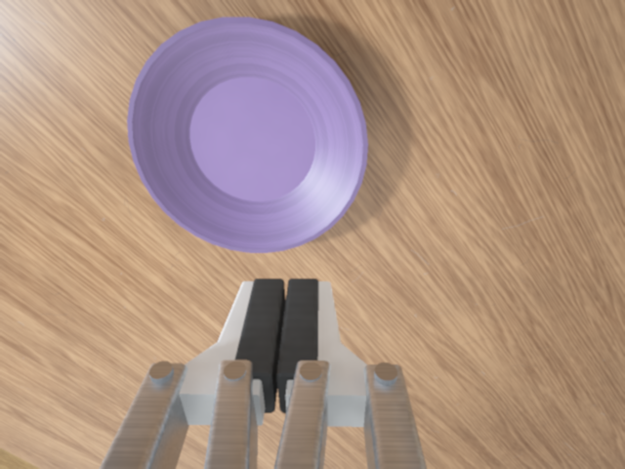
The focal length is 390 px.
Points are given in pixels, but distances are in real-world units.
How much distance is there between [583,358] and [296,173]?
31.2 cm

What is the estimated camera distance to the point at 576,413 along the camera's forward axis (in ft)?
1.290

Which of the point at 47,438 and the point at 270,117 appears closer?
the point at 270,117

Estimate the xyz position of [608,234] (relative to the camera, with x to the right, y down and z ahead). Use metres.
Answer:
(0.220, 0.000, 0.289)

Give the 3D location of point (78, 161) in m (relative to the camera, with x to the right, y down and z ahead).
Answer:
(-0.166, -0.052, 0.277)

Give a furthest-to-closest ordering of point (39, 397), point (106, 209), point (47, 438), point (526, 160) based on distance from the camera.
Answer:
point (47, 438) → point (39, 397) → point (106, 209) → point (526, 160)

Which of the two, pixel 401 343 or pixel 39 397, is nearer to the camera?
pixel 401 343

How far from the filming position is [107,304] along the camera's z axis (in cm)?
34.4

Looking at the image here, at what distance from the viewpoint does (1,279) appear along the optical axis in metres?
0.334

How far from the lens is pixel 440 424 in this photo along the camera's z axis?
0.410 m

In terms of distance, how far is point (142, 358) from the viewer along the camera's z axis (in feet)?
1.236

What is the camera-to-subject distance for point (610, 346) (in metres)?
0.345

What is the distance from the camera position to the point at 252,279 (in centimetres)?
32.4

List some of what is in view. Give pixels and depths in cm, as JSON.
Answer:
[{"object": "plate", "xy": [247, 135], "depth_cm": 25.8}]

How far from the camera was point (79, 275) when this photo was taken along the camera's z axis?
328mm

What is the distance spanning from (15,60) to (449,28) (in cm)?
26.6

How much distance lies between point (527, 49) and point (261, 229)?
202 millimetres

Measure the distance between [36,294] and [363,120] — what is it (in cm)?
31.7
